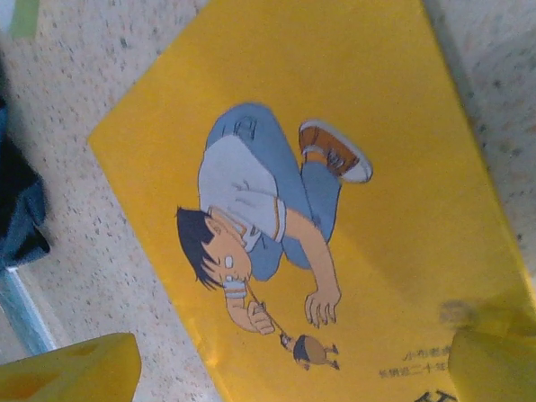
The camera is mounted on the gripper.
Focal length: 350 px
Measured at the fingertips, my distance to the book at pixel (291,162) is 0.055 metres.
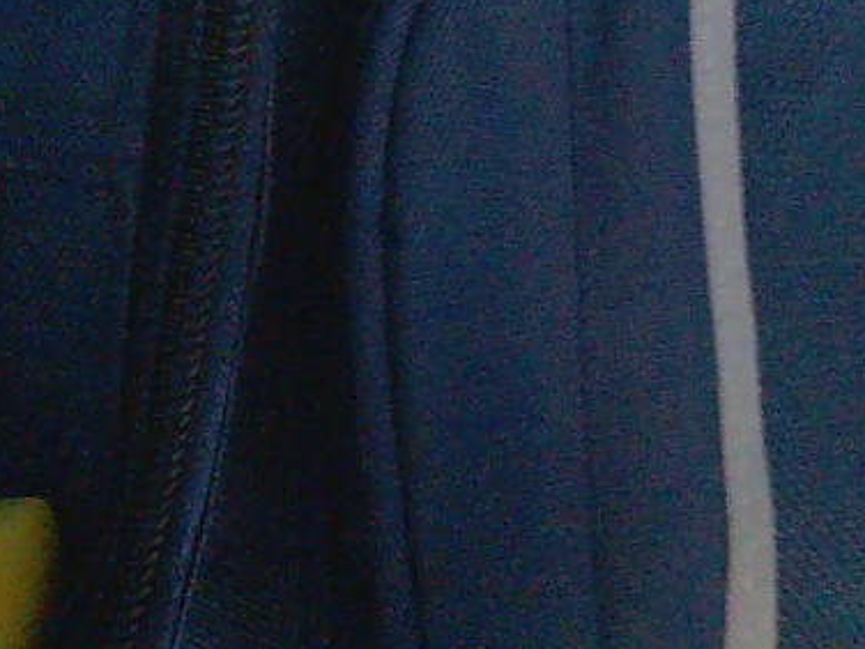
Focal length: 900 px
Measured at the fingertips, my distance to the bag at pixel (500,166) is 0.047 metres.
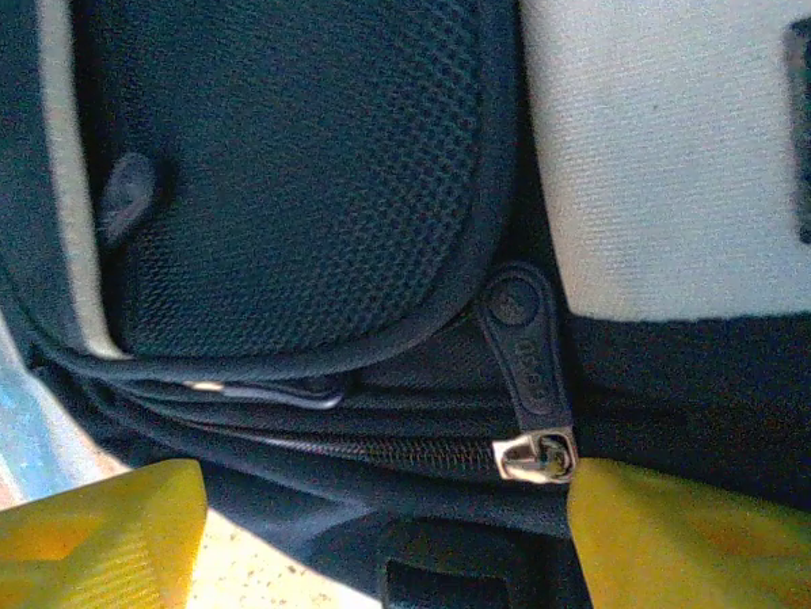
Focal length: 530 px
Measured at the fingertips, my distance to the bag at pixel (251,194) is 0.059 metres.
